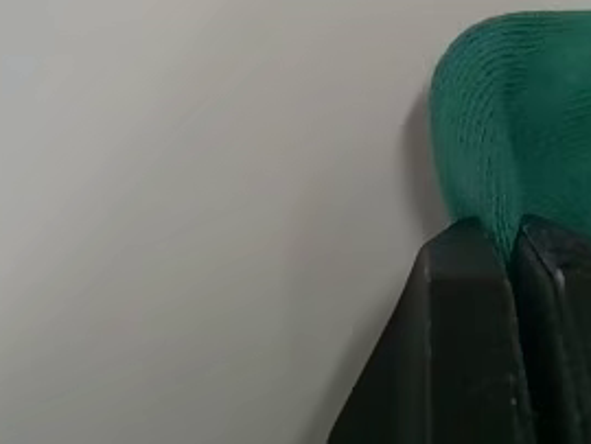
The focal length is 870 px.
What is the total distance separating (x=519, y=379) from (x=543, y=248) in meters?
0.019

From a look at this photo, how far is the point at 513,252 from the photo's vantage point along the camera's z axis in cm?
8.4

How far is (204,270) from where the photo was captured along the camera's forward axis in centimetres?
11.6

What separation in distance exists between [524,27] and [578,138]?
16mm

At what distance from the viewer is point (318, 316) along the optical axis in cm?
11.1

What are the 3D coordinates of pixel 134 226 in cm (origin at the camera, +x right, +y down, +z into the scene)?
(-2.1, 0.0, 12.1)

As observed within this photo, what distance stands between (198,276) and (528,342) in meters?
0.054

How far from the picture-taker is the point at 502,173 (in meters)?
0.095

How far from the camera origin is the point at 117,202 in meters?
0.123

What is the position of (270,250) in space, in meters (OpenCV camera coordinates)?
(-0.003, 0.004, 0.116)

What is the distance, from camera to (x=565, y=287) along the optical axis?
7.1 centimetres

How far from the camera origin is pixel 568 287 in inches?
2.80

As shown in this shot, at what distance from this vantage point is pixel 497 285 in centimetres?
7.3

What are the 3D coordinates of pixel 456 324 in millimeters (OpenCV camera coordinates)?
(13, 8, 68)

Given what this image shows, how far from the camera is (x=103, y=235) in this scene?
121 millimetres

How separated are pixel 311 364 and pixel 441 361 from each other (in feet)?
0.147
